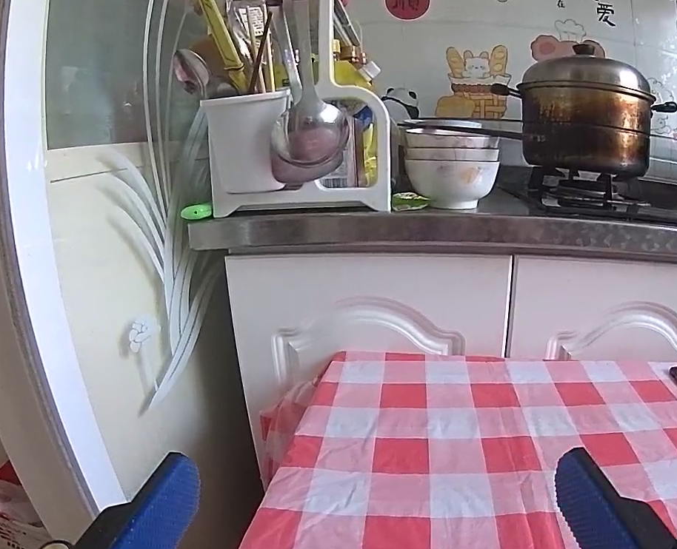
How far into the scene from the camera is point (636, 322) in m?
0.56

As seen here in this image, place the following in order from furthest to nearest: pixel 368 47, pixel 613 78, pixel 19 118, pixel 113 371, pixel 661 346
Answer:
1. pixel 368 47
2. pixel 613 78
3. pixel 661 346
4. pixel 113 371
5. pixel 19 118

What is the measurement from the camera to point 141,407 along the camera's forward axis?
569 mm

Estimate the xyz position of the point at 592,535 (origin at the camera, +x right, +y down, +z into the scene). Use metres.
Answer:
(0.055, 0.056, 0.076)

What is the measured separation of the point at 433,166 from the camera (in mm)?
572

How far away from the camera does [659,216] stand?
1.806 feet

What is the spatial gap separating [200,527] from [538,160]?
0.88 metres

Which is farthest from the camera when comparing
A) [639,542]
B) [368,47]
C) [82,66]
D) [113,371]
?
[368,47]

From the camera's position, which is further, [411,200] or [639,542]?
[411,200]

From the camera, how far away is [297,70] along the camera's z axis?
0.50 meters

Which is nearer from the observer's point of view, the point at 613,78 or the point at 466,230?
the point at 466,230

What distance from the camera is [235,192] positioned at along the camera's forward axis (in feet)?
1.89

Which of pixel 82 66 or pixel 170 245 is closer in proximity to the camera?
pixel 82 66

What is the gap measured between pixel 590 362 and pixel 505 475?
282 millimetres

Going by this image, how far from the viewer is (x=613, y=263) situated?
21.54 inches

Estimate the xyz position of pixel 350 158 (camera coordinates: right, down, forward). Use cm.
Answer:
(1.4, -15.2, 58.2)

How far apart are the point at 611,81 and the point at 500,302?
0.44m

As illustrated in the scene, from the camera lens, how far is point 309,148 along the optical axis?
52.6 cm

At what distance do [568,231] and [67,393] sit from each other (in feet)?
1.98

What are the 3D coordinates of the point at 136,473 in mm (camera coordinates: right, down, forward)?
(-283, 261, 537)

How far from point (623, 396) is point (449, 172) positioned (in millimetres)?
363

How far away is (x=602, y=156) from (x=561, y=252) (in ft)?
0.80

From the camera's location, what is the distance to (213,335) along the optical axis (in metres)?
0.78
